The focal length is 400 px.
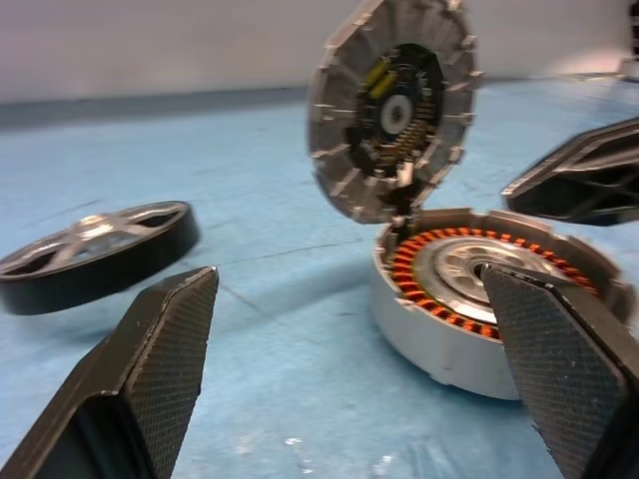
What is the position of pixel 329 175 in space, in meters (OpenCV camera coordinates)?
(0.005, -0.026, 0.148)

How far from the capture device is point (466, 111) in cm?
17.8

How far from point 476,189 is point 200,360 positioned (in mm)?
270

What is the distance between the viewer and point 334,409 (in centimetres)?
13.2

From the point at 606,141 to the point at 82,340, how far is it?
0.675ft

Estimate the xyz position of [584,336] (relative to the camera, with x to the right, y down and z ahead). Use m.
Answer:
(0.044, 0.016, 0.064)

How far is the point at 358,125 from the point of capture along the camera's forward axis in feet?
0.494

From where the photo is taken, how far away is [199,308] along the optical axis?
0.091 m

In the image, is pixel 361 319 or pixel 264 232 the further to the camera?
pixel 264 232

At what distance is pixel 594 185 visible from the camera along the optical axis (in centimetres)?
12.4

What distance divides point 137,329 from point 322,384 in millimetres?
87

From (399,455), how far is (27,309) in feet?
0.477

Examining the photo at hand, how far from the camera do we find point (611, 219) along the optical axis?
130 millimetres

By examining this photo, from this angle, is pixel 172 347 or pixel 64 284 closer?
pixel 172 347

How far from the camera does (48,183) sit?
30.9 cm

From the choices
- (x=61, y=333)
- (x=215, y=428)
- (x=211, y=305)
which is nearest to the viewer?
(x=211, y=305)

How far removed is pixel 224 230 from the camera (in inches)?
9.30

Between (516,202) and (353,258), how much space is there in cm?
9.6

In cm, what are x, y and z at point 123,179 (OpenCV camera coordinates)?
(-15.8, -5.2, 31.5)

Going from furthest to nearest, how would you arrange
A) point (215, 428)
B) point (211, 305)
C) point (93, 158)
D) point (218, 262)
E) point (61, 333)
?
point (93, 158)
point (218, 262)
point (61, 333)
point (215, 428)
point (211, 305)

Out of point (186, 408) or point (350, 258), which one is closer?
point (186, 408)

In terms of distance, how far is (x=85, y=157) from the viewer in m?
0.362

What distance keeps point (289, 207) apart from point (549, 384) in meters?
0.208
